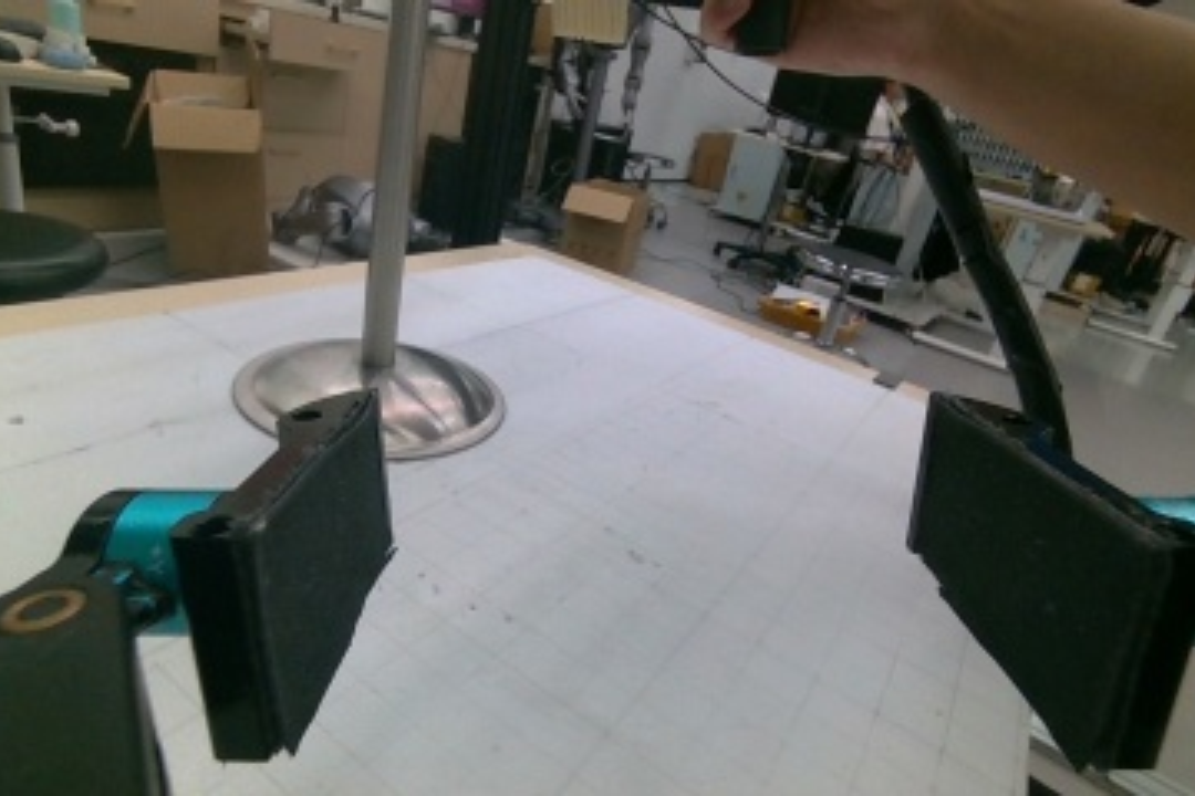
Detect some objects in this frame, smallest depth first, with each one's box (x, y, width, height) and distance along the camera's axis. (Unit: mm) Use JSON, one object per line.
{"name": "metal pole", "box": [362, 0, 66, 368], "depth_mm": 351}
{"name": "brown cardboard box", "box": [129, 70, 140, 209], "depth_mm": 1846}
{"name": "black round stool", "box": [793, 242, 110, 123], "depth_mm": 2097}
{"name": "brown cardboard box", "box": [561, 179, 86, 96], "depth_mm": 2856}
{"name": "metal pole", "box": [574, 46, 40, 136], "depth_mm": 3183}
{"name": "brown cardboard box", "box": [690, 133, 44, 59], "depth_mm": 4294}

